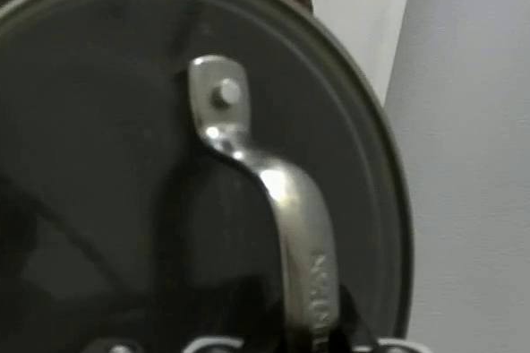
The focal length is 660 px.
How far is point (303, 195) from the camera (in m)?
0.148
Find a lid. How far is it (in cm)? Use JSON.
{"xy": [58, 228], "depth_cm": 16.4}
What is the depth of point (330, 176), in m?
0.188
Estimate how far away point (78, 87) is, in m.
0.156
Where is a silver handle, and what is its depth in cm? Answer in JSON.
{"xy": [217, 78], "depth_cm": 16.0}
